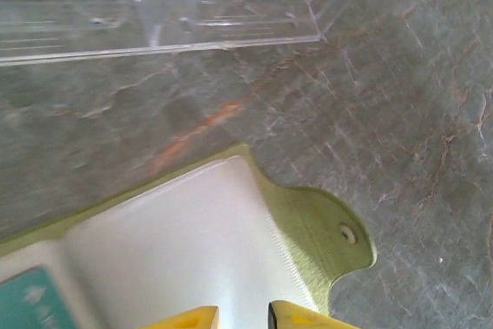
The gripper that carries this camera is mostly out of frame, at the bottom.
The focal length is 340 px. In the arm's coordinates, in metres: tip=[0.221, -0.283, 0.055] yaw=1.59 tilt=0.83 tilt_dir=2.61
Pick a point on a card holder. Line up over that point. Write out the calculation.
Card holder: at (226, 236)
Spot straight below the gripper: (188, 308)
Error right in the picture ≈ 0.012 m
Error up in the picture ≈ 0.027 m
Picture right, in the arm's axes = (cos(yaw), sin(yaw)) = (cos(1.59), sin(1.59)) = (-0.019, 1.000)
Picture up, in the arm's axes = (-sin(yaw), cos(yaw)) = (-1.000, -0.019)
Move = error right × picture right + error up × picture up = 0.012 × (-0.019, 1.000) + 0.027 × (-1.000, -0.019) = (-0.027, 0.011) m
Goal = tip + move = (0.221, -0.283) + (-0.027, 0.011) = (0.194, -0.272) m
Length of the move = √((-0.027)² + 0.011²) = 0.029 m
Lined up before moving (within 0.02 m)? 0.029 ≥ 0.02, so no
